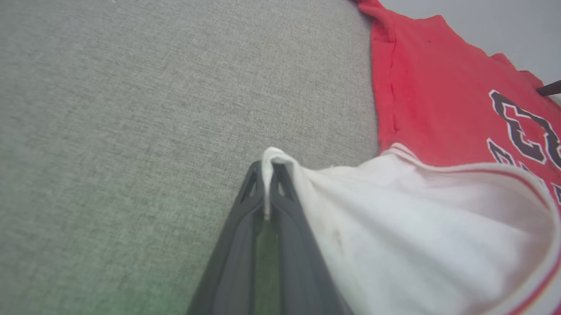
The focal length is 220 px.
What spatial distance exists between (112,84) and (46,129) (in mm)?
36

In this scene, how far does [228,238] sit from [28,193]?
88 millimetres

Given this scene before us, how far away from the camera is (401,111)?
0.16m

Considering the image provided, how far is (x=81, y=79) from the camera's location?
109 millimetres

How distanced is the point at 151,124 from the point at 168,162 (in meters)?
0.02

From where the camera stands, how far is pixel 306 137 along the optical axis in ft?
0.42

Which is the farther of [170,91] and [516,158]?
[516,158]

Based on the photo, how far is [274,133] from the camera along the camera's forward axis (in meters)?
0.12

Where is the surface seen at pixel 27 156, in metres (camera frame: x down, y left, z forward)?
(0.000, 0.108, 0.087)

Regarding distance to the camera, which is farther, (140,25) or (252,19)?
(252,19)

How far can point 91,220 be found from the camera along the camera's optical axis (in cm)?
8.5

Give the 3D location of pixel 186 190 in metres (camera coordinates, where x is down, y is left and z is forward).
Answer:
(0.015, 0.042, 0.098)

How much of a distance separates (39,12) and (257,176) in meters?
0.18

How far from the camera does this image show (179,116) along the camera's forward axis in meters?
0.11

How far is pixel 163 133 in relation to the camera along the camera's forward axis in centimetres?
10.7

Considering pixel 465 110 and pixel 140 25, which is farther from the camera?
pixel 465 110

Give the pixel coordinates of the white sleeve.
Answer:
(418,222)

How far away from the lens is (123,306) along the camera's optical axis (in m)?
0.08
